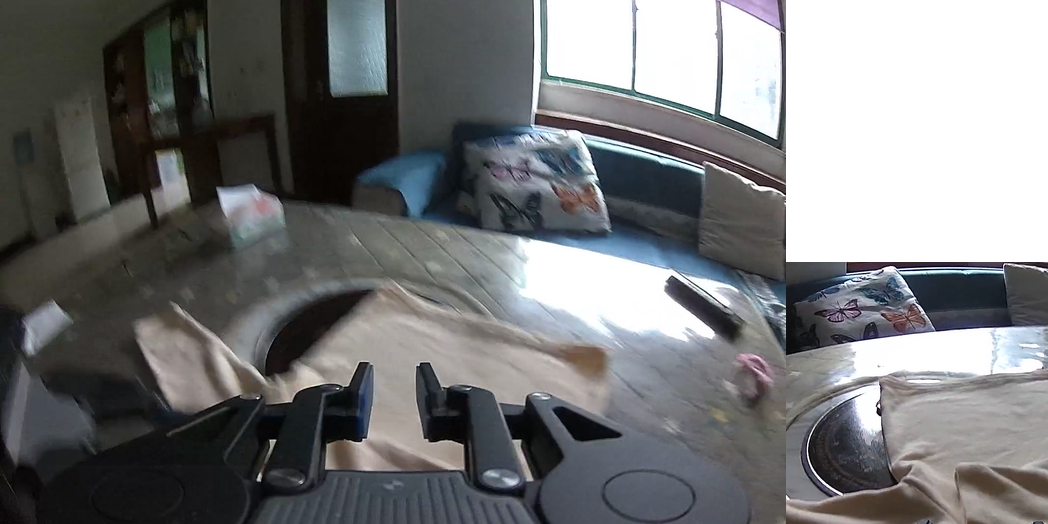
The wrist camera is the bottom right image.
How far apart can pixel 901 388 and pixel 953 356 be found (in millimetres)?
150

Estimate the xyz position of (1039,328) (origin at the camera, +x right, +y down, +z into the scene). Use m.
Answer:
(0.275, -0.157, 0.710)

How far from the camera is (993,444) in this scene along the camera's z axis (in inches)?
11.66

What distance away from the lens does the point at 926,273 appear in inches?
74.84

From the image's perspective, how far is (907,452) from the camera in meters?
0.284

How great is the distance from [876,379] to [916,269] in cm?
182.0

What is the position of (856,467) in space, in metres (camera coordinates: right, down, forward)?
(-0.055, 0.064, 0.283)

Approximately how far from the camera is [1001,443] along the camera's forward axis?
297mm

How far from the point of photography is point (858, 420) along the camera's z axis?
14.12 inches

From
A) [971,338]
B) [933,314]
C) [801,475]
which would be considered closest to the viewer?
[801,475]

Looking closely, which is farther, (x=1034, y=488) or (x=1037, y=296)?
(x=1037, y=296)

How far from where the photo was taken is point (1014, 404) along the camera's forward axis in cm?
36.5

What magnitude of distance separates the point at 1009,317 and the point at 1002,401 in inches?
72.53

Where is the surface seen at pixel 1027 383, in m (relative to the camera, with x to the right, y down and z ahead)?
(0.145, -0.015, 0.415)

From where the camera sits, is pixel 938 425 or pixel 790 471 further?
pixel 938 425

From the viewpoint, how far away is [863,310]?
159.1 cm

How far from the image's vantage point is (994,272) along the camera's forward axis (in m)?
1.992

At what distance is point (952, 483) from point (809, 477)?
0.128 meters

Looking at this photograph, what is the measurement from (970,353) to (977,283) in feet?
5.242

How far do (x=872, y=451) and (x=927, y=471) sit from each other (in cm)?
7.3

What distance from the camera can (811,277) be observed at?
72.63 inches

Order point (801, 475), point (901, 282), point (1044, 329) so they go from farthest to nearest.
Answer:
point (901, 282), point (1044, 329), point (801, 475)

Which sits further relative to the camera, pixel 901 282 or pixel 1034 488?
pixel 901 282
